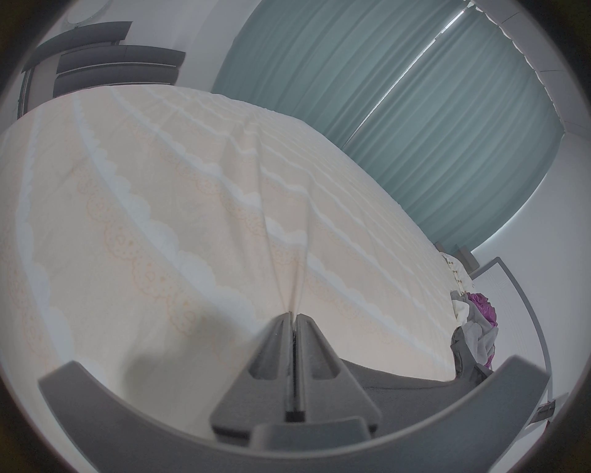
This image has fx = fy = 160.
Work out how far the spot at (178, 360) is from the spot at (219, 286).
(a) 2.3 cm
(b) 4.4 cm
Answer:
b
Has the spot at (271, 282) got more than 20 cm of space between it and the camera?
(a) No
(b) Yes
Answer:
a
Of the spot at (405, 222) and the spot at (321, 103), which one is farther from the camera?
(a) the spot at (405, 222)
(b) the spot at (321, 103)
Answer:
b
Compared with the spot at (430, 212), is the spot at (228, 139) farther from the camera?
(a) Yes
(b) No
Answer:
b
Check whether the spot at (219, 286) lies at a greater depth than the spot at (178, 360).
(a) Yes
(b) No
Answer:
a
